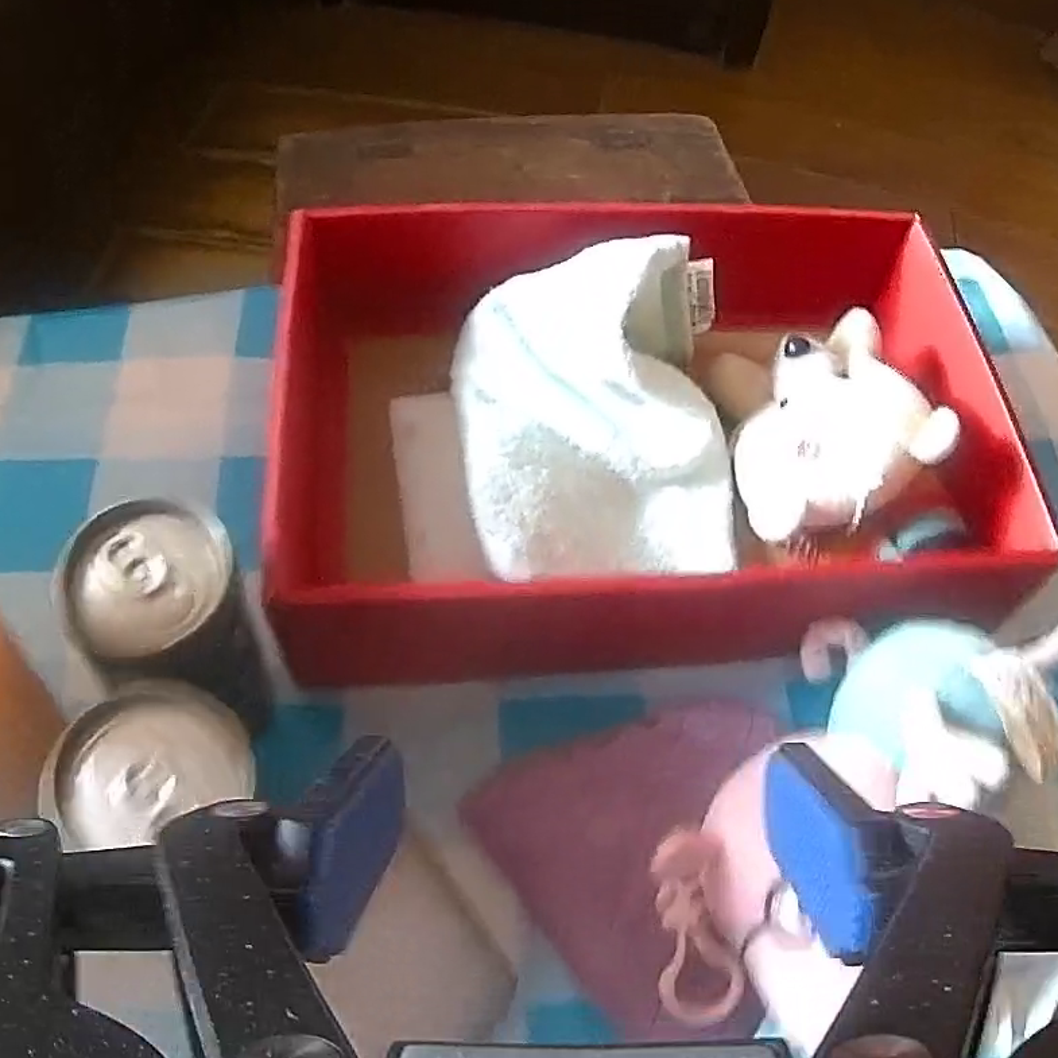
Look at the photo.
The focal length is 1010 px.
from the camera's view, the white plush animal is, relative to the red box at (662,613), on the right.
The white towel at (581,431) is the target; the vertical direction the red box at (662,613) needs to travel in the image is up.
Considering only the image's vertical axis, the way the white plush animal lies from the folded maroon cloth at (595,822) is up.
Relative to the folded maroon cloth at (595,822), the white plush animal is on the right in the image.
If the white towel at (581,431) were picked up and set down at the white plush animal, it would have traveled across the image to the right.
